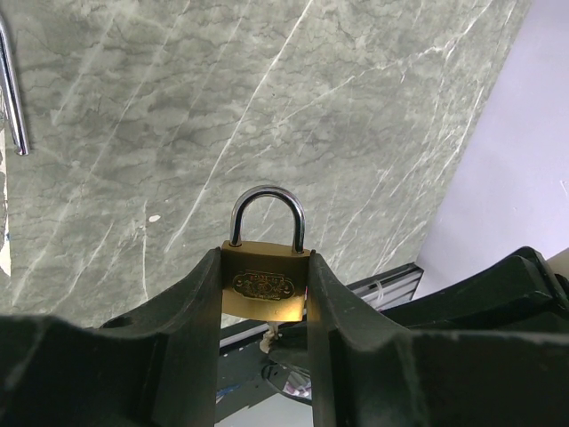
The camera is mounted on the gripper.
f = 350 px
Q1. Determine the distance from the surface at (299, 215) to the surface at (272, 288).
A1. approximately 3.3 cm

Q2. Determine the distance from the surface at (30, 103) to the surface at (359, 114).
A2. approximately 27.3 cm

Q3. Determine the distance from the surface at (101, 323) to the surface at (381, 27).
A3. approximately 34.4 cm

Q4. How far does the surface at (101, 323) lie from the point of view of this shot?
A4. approximately 26.0 cm

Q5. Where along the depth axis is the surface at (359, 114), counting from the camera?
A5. approximately 35.0 cm

